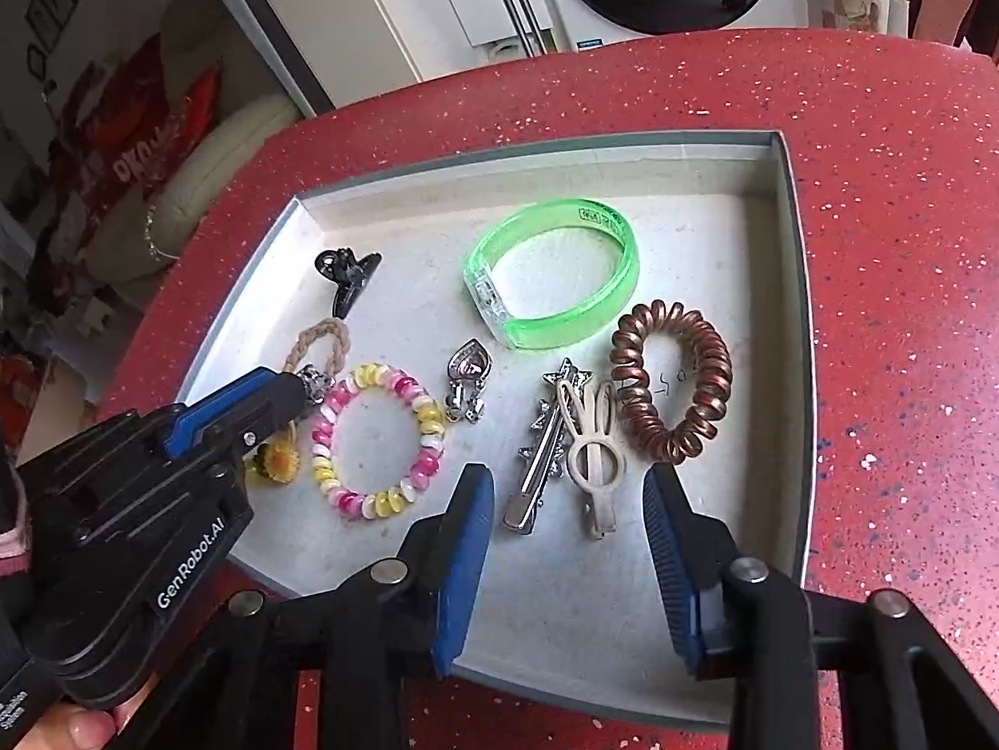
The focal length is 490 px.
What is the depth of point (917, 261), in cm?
16.6
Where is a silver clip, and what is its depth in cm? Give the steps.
Pixel: (545, 460)
Edges: (519, 532), (572, 361)
Size in pixels = sqrt((572 - 519)**2 + (532 - 361)**2) = 179 px
Physical size ~ 6.2 cm
Depth = focal length * physical size / size in pixels = 490 * 6.2 / 179 = 17.0 cm
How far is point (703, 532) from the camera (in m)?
0.090
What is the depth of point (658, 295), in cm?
19.0
